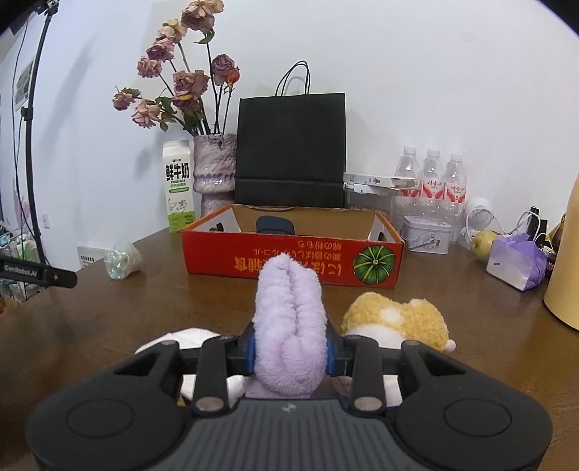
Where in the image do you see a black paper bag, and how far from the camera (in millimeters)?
[290,149], 556 millimeters

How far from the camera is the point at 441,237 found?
51.2 centimetres

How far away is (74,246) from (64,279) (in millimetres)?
1216

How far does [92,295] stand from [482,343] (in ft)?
1.752

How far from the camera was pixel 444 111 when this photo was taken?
52.0 cm

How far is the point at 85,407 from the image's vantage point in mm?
43

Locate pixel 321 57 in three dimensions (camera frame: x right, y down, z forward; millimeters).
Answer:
(79, -528, 548)

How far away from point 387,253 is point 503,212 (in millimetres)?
510

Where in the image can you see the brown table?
(109, 312)

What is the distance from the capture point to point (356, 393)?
61 mm

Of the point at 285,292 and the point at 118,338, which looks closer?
the point at 285,292

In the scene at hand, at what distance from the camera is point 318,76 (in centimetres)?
57.2

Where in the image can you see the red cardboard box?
[293,259]

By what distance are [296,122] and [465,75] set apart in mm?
481

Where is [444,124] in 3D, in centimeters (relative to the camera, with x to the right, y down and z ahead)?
(38.7, -34.3, 53.3)

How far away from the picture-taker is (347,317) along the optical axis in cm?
22.8

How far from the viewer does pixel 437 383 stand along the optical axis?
59 millimetres

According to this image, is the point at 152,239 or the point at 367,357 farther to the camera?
the point at 152,239

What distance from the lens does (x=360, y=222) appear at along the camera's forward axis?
563 mm

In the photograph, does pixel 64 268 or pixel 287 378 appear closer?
pixel 287 378
